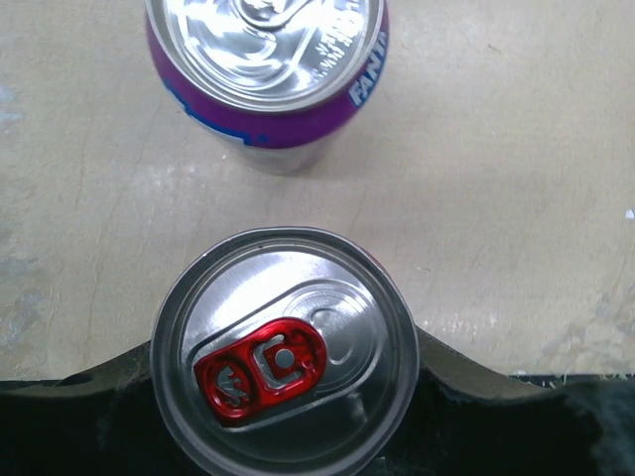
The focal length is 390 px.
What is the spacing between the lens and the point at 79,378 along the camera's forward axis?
2.94 inches

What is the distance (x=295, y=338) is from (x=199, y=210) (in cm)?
14.3

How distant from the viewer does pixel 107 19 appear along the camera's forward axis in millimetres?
190

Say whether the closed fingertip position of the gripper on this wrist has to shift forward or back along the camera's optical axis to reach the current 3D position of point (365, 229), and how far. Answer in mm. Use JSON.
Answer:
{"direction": "forward", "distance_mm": 64}

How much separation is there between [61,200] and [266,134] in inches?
6.20

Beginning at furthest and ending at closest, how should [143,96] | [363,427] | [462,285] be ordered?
[462,285]
[143,96]
[363,427]

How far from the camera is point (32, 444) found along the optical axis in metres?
0.048

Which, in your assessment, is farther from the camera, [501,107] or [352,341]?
[501,107]

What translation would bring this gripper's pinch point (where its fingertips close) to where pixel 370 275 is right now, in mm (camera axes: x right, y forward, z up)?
(19, -62, 17)

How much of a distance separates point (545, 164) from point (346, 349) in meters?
0.192

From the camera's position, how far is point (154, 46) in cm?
9.2

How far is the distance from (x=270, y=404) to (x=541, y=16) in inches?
9.42

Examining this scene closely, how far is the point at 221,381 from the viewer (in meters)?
0.078

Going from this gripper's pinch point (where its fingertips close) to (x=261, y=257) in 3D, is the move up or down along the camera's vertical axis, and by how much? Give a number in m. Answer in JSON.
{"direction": "up", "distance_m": 0.021}

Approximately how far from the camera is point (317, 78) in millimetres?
91

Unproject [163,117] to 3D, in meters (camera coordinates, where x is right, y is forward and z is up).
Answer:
(-0.082, 0.198, 0.064)

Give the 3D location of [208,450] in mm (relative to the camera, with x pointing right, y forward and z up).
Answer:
(-22, 75, -41)

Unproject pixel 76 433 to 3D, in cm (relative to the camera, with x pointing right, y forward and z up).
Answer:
(-3.3, 5.1, -2.6)

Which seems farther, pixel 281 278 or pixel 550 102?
pixel 550 102

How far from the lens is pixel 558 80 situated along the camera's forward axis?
8.29 inches

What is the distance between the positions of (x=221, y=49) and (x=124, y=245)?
0.148 meters

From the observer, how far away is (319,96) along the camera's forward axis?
92 mm

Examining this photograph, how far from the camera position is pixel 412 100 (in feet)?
0.676

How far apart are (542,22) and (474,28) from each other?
0.038m

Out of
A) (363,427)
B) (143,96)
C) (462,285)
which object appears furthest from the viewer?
(462,285)

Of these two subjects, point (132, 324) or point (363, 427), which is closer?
point (363, 427)

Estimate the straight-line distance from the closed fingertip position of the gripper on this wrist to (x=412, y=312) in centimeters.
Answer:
9.3
